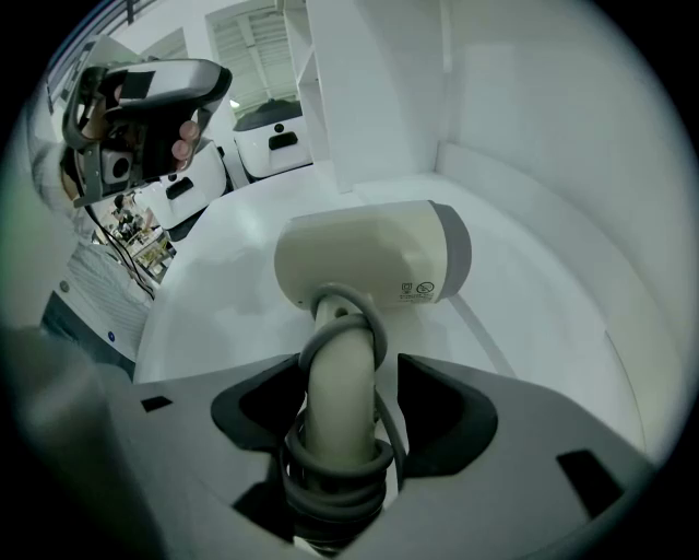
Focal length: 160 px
**Depth reading at the spot at pixel (217, 271)? In inches, please.**
approx. 7.5 inches

**What distance is the spot at pixel (274, 187) from the camera at? In inches, please.**
approx. 14.4 inches

**Locate the hair dryer and estimate the distance from the camera (inches).**
(371, 256), 3.6 inches

